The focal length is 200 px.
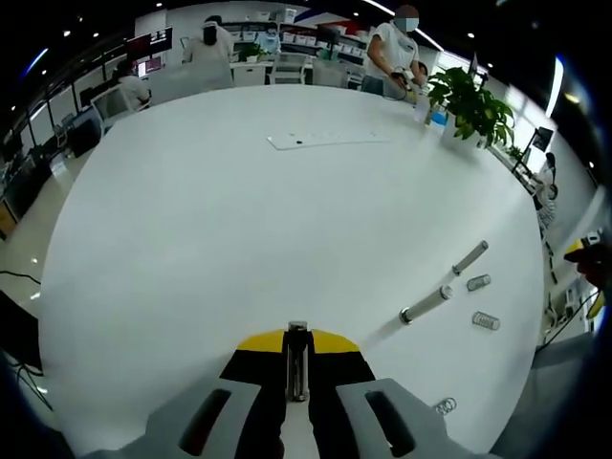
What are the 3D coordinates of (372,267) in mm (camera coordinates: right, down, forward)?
(70, 28, 190)

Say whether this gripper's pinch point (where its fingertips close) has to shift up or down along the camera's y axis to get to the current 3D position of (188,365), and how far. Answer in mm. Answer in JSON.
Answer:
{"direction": "down", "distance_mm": 37}

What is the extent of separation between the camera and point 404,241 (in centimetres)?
21.6

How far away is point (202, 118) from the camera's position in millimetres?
385

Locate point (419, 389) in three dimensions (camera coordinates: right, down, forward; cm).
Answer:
(10.3, 13.1, 11.6)

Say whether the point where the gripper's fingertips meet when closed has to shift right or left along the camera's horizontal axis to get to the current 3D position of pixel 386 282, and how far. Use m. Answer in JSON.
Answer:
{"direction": "right", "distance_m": 0.080}

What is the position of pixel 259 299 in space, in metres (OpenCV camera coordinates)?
(-0.034, 0.049, 0.157)

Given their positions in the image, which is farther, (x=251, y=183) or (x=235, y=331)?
(x=251, y=183)

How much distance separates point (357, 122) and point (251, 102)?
0.991ft

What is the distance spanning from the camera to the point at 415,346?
14.2cm

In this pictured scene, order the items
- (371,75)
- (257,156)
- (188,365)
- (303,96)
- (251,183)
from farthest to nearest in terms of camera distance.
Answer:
(371,75)
(303,96)
(257,156)
(251,183)
(188,365)

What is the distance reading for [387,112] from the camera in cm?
63.3

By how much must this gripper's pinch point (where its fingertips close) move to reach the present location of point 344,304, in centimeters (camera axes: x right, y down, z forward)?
(3.4, -0.3, 4.8)

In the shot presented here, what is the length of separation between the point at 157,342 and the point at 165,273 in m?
0.07

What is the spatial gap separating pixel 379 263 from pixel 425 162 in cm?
34.3

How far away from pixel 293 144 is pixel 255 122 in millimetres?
134

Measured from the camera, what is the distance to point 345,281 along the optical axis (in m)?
0.18

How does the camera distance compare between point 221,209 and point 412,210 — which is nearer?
point 221,209

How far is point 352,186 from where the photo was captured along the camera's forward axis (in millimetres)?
266

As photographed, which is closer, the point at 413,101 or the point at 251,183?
the point at 251,183

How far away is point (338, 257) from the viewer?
192 millimetres

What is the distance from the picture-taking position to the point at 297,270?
179 millimetres

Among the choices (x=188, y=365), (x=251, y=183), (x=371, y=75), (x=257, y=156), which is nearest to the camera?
(x=188, y=365)

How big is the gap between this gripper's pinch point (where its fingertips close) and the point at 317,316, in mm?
40

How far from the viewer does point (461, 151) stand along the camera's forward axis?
52.1cm

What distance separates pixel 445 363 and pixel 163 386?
0.814 feet

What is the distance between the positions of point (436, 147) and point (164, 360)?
2.477 ft
